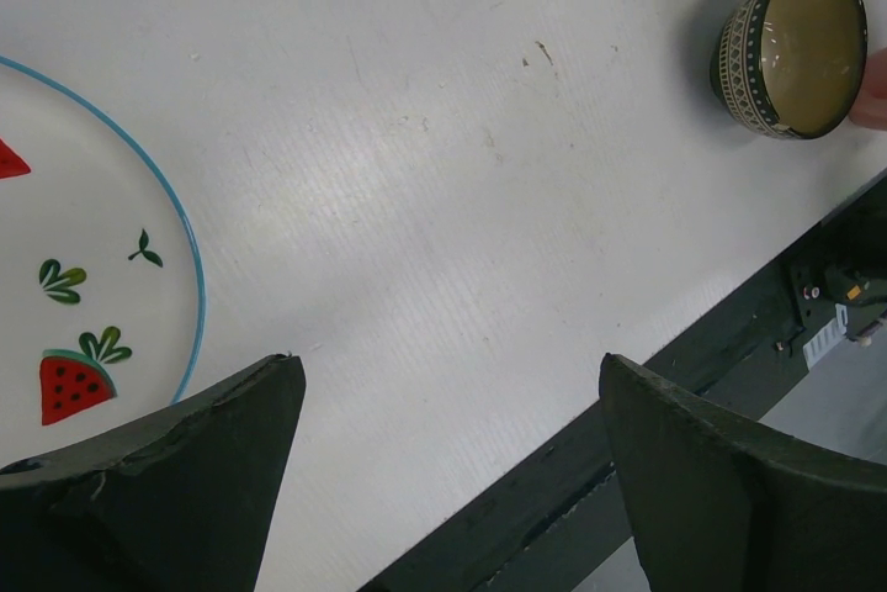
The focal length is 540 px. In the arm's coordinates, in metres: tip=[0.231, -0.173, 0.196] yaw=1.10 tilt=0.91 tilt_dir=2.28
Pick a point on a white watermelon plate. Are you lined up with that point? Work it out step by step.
White watermelon plate: at (33, 246)
Spot straight below the gripper: (318, 320)
Error right in the image ~ -0.127 m
Error up in the image ~ 0.038 m
Image right, in the arm's axes = (cos(yaw), sin(yaw)) = (cos(1.10), sin(1.10)) = (0.454, 0.891)
Image up, in the arm's axes = (-sin(yaw), cos(yaw)) = (-0.891, 0.454)
Move = error right * image right + error up * image up = -0.127 * (0.454, 0.891) + 0.038 * (-0.891, 0.454) = (-0.092, -0.096) m
Goal = tip + move = (0.231, -0.173) + (-0.092, -0.096) = (0.139, -0.269) m
Distance to move = sqrt((-0.092)**2 + (-0.096)**2) = 0.133 m
Lined up (within 0.02 m)? 0.133 >= 0.02, so no
